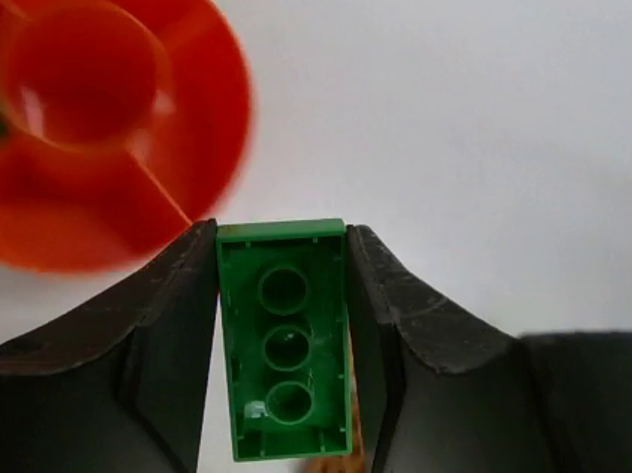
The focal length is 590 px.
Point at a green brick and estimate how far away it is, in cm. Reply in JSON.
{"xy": [280, 268], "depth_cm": 13.5}
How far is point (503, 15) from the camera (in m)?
0.479
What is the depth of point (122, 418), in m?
0.071
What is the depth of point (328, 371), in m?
0.145
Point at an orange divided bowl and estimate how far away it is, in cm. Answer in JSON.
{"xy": [117, 75], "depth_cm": 27.0}
